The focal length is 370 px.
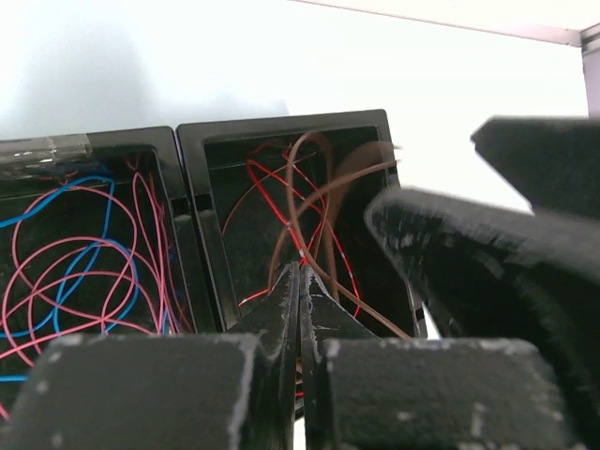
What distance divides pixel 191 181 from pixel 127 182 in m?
0.07

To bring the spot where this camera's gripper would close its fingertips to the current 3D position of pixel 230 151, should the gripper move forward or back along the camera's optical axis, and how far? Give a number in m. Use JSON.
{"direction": "forward", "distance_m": 0.044}

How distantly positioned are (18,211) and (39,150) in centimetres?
7.4

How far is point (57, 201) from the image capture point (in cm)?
19.5

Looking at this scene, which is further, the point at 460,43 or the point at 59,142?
the point at 460,43

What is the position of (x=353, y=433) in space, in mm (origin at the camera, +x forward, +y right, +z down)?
(29, 4, 16)

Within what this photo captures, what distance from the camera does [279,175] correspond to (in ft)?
0.86

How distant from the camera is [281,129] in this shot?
7.13 inches

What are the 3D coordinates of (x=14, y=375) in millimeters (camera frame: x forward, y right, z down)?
(180, -143, 73)

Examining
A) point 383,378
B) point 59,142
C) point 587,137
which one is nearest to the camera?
point 383,378

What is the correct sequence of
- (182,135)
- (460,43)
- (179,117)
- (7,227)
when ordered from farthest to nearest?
(460,43) > (179,117) > (7,227) > (182,135)

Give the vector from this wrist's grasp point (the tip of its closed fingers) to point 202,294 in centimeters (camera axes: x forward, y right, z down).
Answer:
(1.1, -4.2, 1.2)

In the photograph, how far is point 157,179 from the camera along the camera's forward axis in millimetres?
160

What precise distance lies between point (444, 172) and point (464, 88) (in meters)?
0.10

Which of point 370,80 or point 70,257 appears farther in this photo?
point 370,80

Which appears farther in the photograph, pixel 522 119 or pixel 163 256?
pixel 163 256

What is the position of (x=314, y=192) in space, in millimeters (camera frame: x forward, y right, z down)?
(269, 8, -26)

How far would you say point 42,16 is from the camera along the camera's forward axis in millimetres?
202

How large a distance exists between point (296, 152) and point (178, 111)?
8.2cm

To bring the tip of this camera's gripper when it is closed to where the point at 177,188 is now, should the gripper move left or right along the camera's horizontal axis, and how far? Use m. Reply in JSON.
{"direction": "left", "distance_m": 0.052}

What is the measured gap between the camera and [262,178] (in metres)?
0.26

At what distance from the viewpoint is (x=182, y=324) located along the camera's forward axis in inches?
7.39

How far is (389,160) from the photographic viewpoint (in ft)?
0.71

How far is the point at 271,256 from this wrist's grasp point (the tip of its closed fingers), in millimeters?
109

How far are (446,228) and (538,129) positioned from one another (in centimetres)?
6.7

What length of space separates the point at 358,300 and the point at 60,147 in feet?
0.64

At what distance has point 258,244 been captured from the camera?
25.2 centimetres
